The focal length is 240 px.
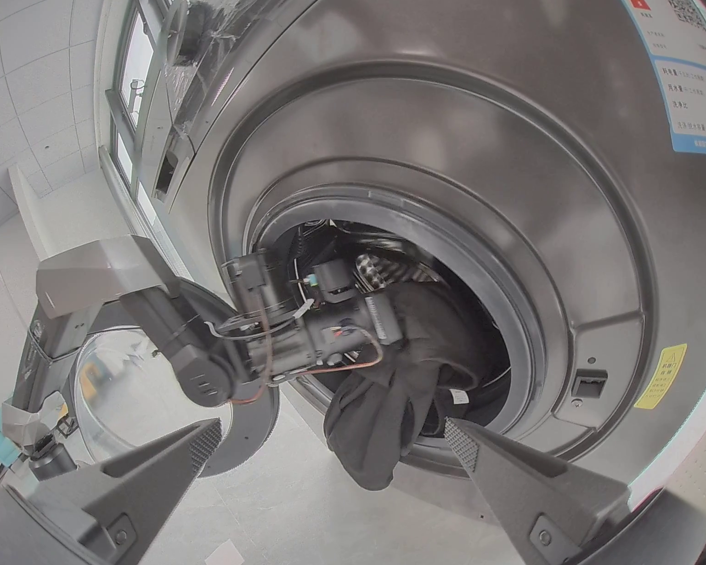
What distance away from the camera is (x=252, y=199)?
20.4 centimetres

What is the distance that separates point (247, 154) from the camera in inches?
6.77

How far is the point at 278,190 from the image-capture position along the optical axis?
182 millimetres

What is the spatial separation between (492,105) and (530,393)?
176 mm

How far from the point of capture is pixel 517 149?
3.37 inches

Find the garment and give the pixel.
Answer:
(385, 390)

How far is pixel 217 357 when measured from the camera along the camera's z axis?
0.19 metres

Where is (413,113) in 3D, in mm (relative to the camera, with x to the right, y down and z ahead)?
(30, -81, 101)

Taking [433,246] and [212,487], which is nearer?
[433,246]

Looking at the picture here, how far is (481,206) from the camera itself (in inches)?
4.36

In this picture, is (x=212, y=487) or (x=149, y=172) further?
(x=212, y=487)

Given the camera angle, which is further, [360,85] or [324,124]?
[324,124]

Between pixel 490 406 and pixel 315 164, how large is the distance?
0.29 meters

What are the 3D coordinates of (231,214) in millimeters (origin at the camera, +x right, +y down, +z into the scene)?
(-129, -75, 232)

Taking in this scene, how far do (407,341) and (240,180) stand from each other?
0.723ft

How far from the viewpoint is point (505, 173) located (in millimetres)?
95

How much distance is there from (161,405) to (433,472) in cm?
45.3

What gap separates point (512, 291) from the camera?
0.12m
